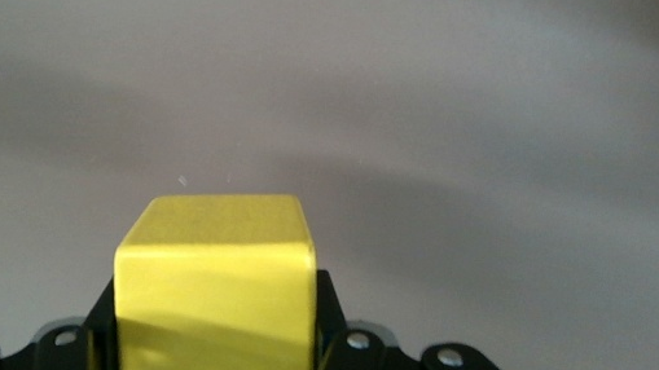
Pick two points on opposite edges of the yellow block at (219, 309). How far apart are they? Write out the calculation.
Real span ≈ 5.1 cm
Edge pixels: (117, 309), (313, 309)
Span in pixels = 313 - 117 = 196 px
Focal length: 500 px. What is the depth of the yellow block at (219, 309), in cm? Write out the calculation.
Depth = focal length * real span / span in pixels = 500 * 5.1 / 196 = 13.0 cm
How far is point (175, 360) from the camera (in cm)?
12.9
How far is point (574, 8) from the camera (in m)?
0.29
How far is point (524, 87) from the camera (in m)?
0.30
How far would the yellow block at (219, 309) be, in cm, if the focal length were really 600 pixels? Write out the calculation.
Depth = focal length * real span / span in pixels = 600 * 5.1 / 196 = 15.6 cm
